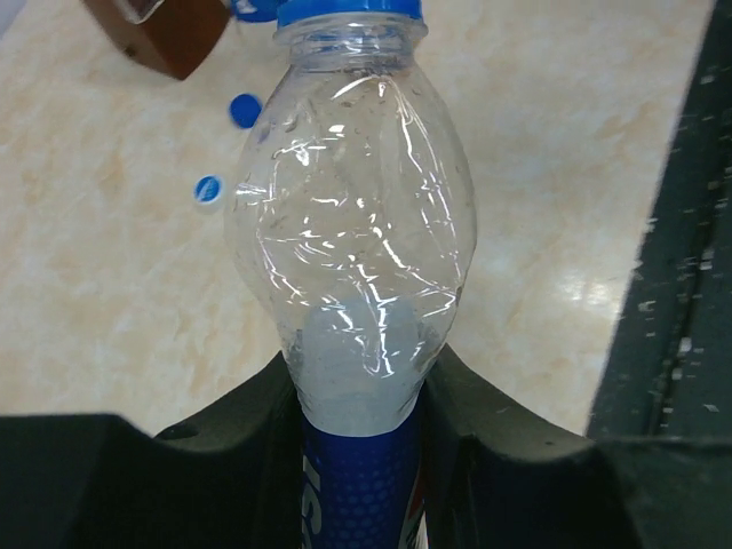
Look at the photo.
**Question:** How far back from the lens is the bottle near (353, 229)?
Options: 4 inches | 2 inches | 1 inch
**Answer:** 4 inches

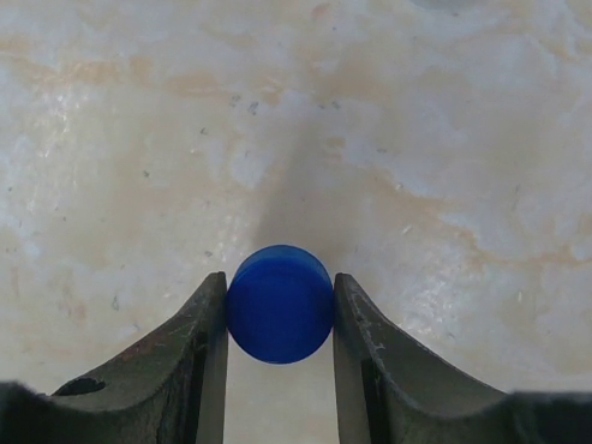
**Question:** How far back from the lens is the spot at pixel (354, 37)?
Options: 7 inches | 4 inches | 2 inches | 1 inch
**Answer:** 7 inches

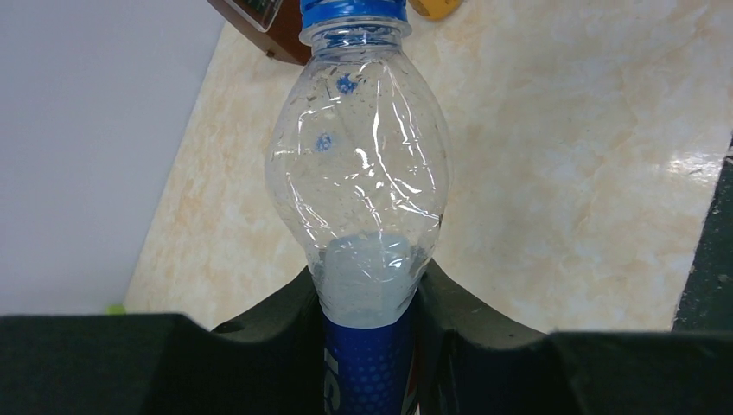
**Question:** How far back from the lens is the bottle near (359, 164)?
Options: 17 inches | 4 inches | 8 inches | 37 inches
**Answer:** 4 inches

